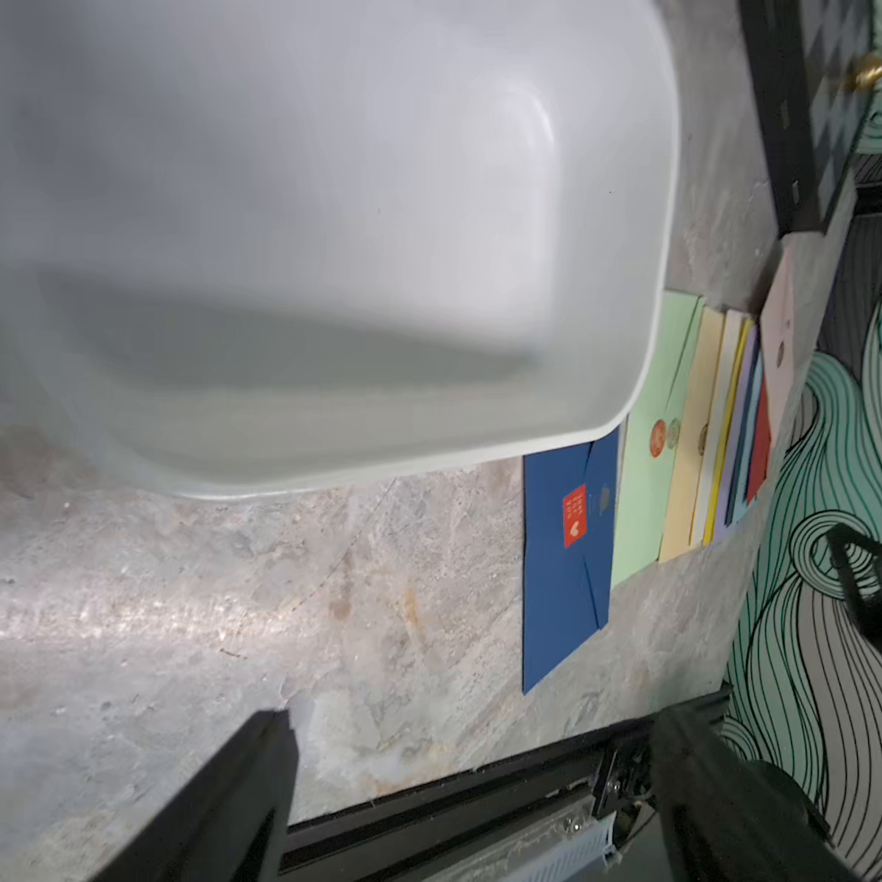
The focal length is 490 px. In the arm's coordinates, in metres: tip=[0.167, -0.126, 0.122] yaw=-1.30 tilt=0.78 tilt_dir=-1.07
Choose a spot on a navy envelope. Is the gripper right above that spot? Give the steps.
Navy envelope: at (564, 567)
Spot straight below the gripper: (240, 518)
Error right in the image ~ 0.203 m
Error up in the image ~ -0.101 m
Image right, in the arm's axes = (cos(yaw), sin(yaw)) = (cos(-1.30), sin(-1.30)) = (0.267, -0.964)
Image up, in the arm's axes = (-sin(yaw), cos(yaw)) = (0.964, 0.267)
Move = error right * image right + error up * image up = 0.203 * (0.267, -0.964) + (-0.101) * (0.964, 0.267) = (-0.043, -0.223) m
New position = tip + move = (0.167, -0.126) + (-0.043, -0.223) = (0.124, -0.349) m
Distance to move = sqrt((-0.043)**2 + (-0.223)**2) = 0.227 m
Lined up (within 0.02 m)? 0.227 >= 0.02, so no
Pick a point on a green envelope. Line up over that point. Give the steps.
Green envelope: at (653, 424)
Spot straight below the gripper: (240, 518)
Error right in the image ~ 0.320 m
Error up in the image ~ -0.028 m, ignoring height (the point only appears above the landing spot because of the viewpoint)
Image right, in the arm's axes = (cos(yaw), sin(yaw)) = (cos(-1.30), sin(-1.30)) = (0.267, -0.964)
Image up, in the arm's axes = (-sin(yaw), cos(yaw)) = (0.964, 0.267)
Move = error right * image right + error up * image up = 0.320 * (0.267, -0.964) + (-0.028) * (0.964, 0.267) = (0.058, -0.316) m
New position = tip + move = (0.167, -0.126) + (0.058, -0.316) = (0.225, -0.442) m
Distance to move = sqrt(0.058**2 + (-0.316)**2) = 0.321 m
Lined up already (within 0.02 m)? 0.321 >= 0.02, so no
